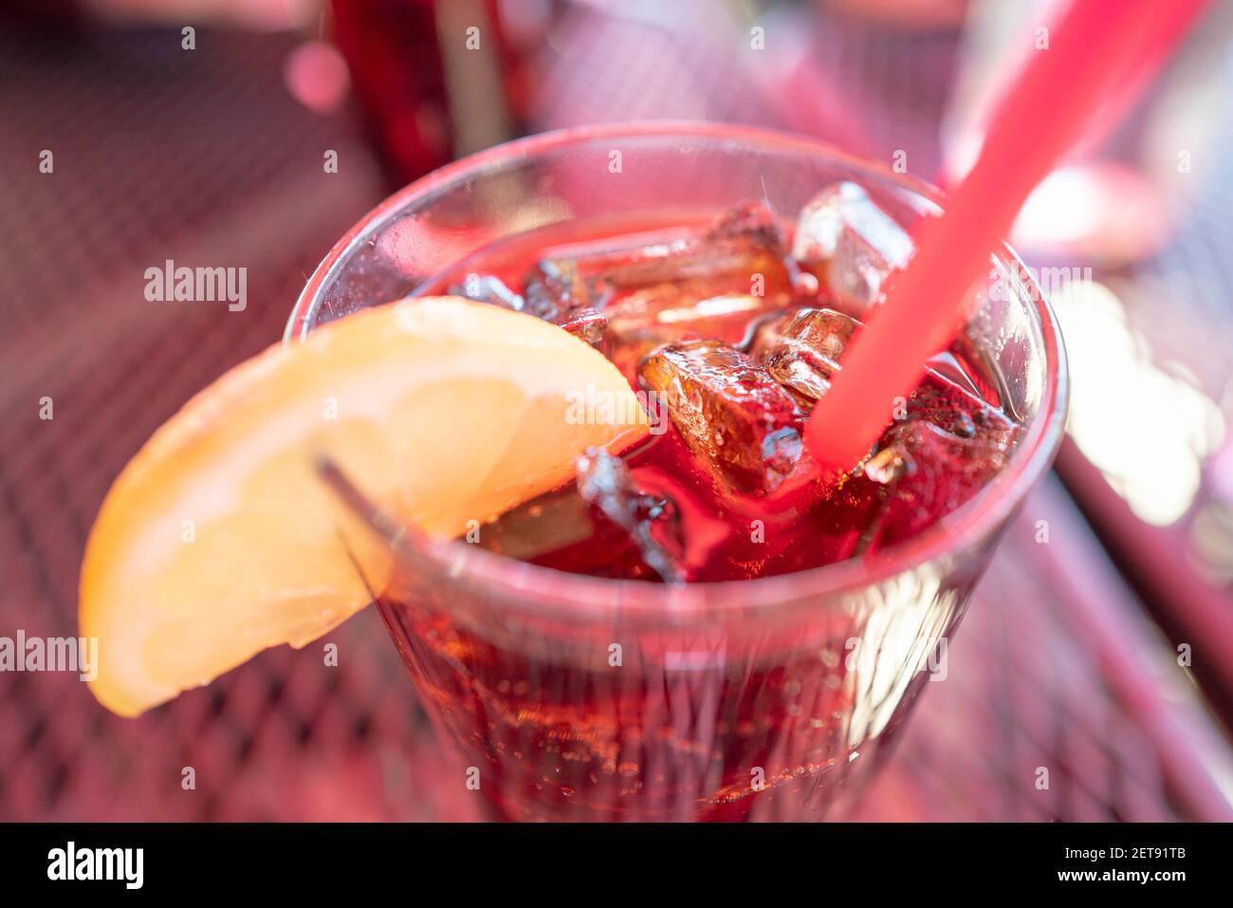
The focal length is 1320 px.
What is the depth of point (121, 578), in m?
0.132
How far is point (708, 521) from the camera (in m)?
0.153
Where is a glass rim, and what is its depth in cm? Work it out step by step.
Location: (759, 588)
Opposite edges: (308, 280), (1018, 502)
Size in pixels = √((1018 - 308)² + (502 - 280)²) = 744 px
True size ≈ 7.2 cm
Distance from the camera = focal length · true size / size in pixels = 1320 · 7.2 / 744 = 12.8 cm
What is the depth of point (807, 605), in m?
0.120
